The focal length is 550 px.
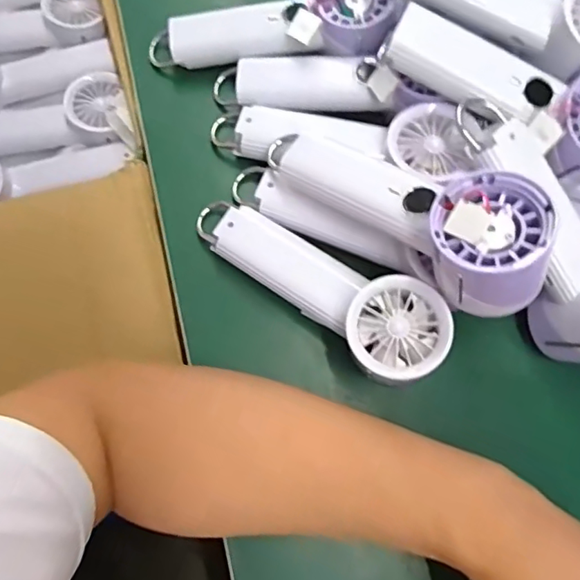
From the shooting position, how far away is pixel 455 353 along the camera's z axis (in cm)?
40.2

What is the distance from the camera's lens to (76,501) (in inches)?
10.54

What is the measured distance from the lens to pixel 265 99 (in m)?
0.413

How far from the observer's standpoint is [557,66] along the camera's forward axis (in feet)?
1.233

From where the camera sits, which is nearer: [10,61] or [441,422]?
[441,422]

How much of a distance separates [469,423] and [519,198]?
6.86 inches

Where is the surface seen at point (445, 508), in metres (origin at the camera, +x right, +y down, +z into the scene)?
(0.079, 0.111, 0.285)

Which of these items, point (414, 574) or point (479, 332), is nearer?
point (414, 574)

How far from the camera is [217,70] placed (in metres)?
0.440

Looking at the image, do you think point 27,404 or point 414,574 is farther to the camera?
point 414,574

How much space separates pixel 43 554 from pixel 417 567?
23.7cm

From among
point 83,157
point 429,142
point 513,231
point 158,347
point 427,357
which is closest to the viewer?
point 513,231

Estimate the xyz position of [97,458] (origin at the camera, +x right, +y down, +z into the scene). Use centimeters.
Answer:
(-10.8, 9.5, 30.5)

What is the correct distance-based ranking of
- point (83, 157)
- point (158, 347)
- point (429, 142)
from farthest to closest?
point (83, 157)
point (158, 347)
point (429, 142)

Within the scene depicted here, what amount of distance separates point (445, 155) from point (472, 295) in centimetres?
10.7

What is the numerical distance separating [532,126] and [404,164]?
0.269ft

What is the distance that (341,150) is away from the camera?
0.369 metres

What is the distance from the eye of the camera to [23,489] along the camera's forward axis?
24.1 cm

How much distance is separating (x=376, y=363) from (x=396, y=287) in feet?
0.161

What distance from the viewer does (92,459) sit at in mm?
304

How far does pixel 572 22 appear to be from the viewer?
1.181 ft

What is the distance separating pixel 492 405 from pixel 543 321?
0.071m

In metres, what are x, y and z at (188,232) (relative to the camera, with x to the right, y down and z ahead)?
(-0.077, -0.043, 0.406)
